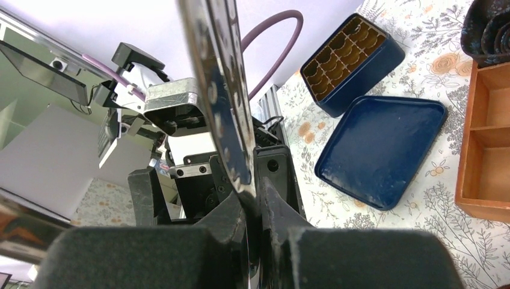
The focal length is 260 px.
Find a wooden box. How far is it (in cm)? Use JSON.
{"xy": [482, 192], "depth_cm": 29.5}
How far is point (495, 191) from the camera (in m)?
0.287
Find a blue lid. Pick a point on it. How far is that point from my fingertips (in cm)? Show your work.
Where the fingertips would meet: pixel (256, 179), depth ≈ 14.9 cm
Blue lid: pixel (381, 139), depth ≈ 44.1 cm
Ahead = object depth - fingertip depth = 44.1 - 14.9 = 29.2 cm
Right of the fingertips ≈ 21.2 cm
Down from the fingertips ≈ -3.1 cm
Straight-line distance = √(ahead² + right² + down²) = √(29.2² + 21.2² + (-3.1)²) = 36.2 cm
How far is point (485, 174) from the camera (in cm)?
30.1
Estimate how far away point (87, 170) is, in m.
2.214
